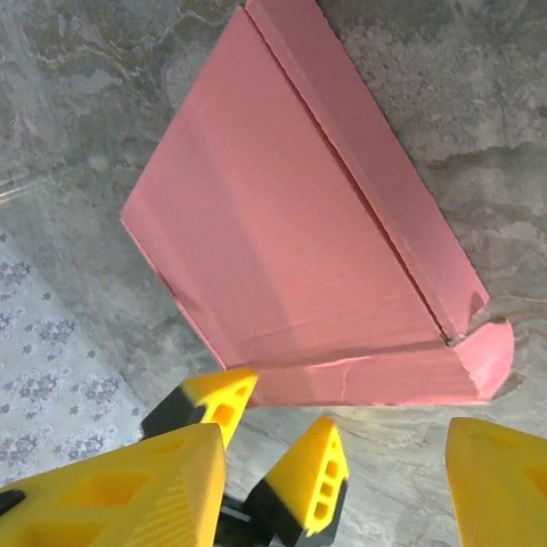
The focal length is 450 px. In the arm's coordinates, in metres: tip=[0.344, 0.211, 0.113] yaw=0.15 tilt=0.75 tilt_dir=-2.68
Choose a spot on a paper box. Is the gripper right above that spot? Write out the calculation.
Paper box: pixel (290, 227)
Going straight down, the gripper lands at: (521, 245)
Gap right in the image ~ -0.080 m
Gap up in the image ~ -0.009 m, ignoring height (the point only appears above the landing spot because of the viewpoint)
Image right, in the arm's axes = (cos(yaw), sin(yaw)) = (cos(0.15), sin(0.15)) = (0.989, 0.149)
Image up, in the arm's axes = (-sin(yaw), cos(yaw)) = (-0.149, 0.989)
Move = gap right * image right + gap up * image up = -0.080 * (0.989, 0.149) + (-0.009) * (-0.149, 0.989) = (-0.078, -0.021) m
New position = tip + move = (0.344, 0.211) + (-0.078, -0.021) = (0.266, 0.190) m
Distance to move = sqrt((-0.078)**2 + (-0.021)**2) = 0.081 m
Lined up (within 0.02 m)? 0.081 >= 0.02, so no
